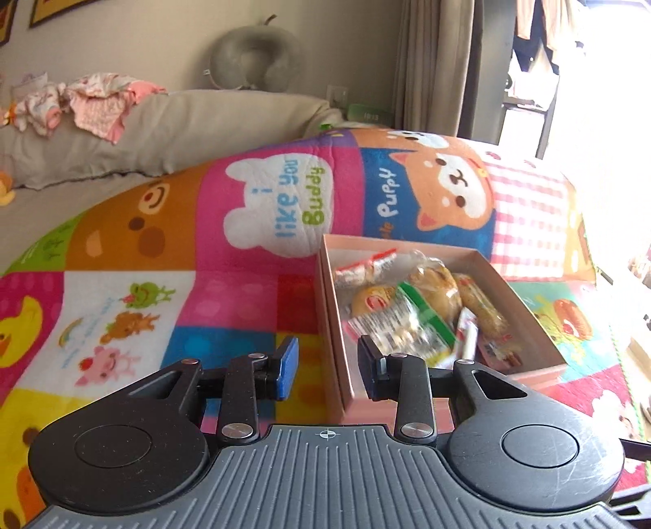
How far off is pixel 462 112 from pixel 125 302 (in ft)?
2.721

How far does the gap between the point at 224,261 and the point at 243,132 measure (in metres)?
0.650

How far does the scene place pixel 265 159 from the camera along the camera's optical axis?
36.9cm

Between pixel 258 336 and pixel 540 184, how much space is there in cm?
48.0

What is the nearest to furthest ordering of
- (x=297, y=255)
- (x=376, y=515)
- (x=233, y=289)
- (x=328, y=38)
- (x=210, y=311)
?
(x=376, y=515), (x=210, y=311), (x=233, y=289), (x=297, y=255), (x=328, y=38)

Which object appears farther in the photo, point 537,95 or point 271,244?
point 537,95

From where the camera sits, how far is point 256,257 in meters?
0.348

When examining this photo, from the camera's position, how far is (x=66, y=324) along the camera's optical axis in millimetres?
264

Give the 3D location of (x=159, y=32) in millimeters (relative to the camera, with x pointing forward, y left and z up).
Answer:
(758, 629, 898)

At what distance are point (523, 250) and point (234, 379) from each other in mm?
459

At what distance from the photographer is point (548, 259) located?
1.338 feet

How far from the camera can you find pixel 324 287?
10.21 inches

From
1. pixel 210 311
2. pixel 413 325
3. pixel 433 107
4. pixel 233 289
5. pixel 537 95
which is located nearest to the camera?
pixel 413 325

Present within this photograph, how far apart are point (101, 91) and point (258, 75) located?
0.556 m

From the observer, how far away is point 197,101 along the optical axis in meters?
0.796

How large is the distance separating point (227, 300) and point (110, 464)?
268 mm

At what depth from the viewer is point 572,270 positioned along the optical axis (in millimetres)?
426

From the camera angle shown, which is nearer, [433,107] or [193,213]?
[193,213]

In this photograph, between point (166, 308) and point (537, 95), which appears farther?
point (537, 95)

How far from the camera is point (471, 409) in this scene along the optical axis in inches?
2.64

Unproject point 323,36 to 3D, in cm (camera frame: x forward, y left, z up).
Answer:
(87.8, 0.8, 85.3)

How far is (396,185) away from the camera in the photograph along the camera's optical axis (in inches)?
14.24

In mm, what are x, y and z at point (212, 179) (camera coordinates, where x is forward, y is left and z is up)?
(345, 138, 110)
